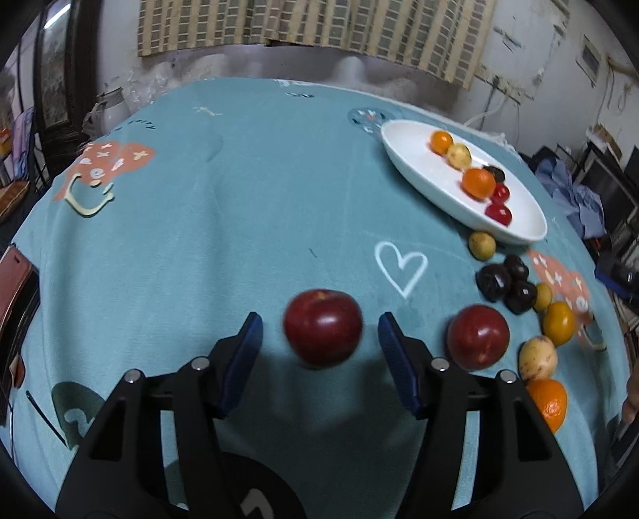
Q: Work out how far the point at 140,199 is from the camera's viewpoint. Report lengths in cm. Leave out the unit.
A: 16.2
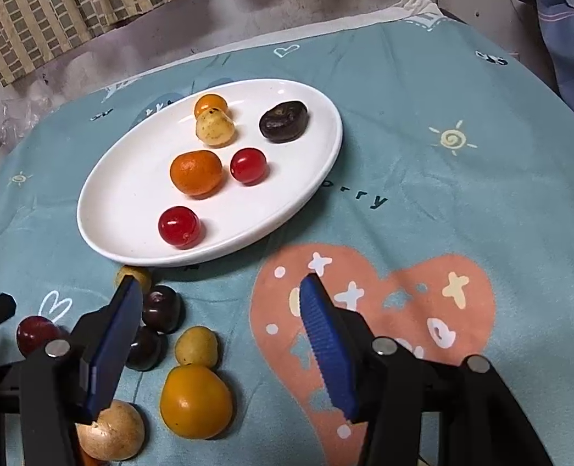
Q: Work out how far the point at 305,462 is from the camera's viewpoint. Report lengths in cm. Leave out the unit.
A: 13.9
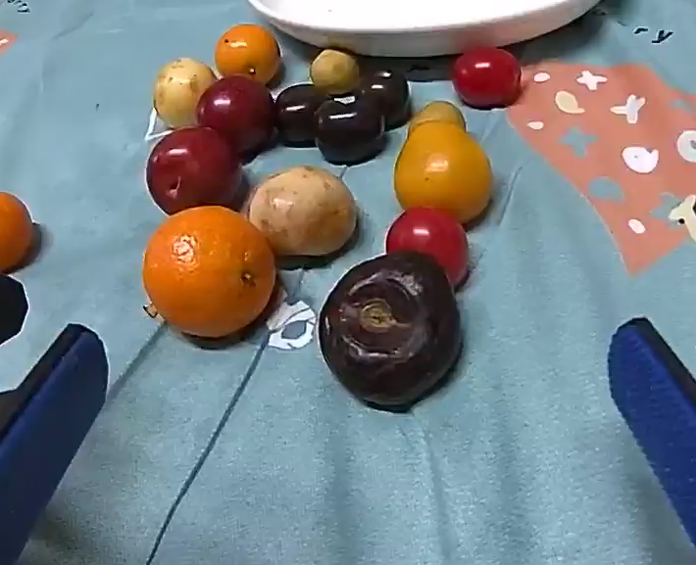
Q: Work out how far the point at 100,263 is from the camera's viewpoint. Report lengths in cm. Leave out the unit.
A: 25.1
